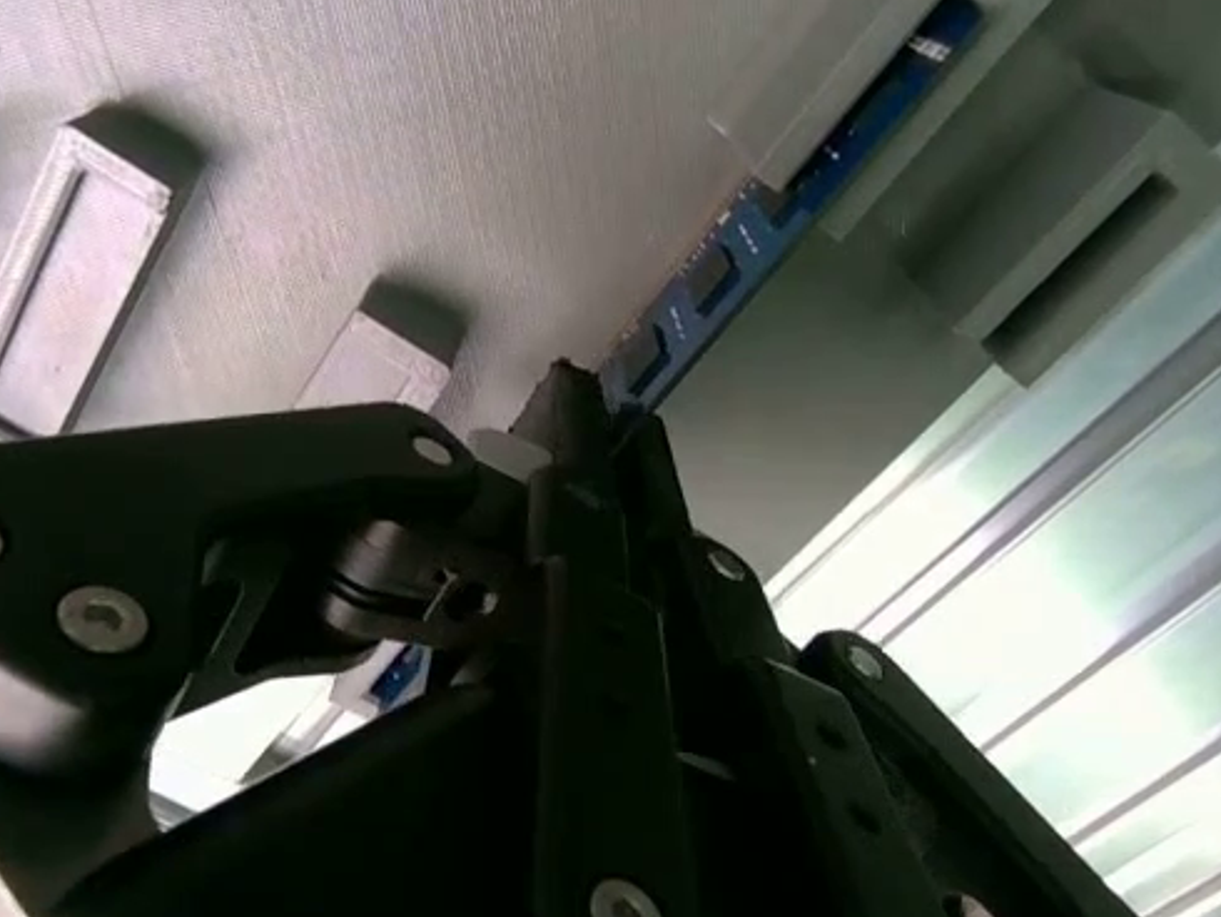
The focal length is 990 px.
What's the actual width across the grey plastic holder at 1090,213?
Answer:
2.4 centimetres
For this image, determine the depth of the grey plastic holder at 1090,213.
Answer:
12.6 centimetres
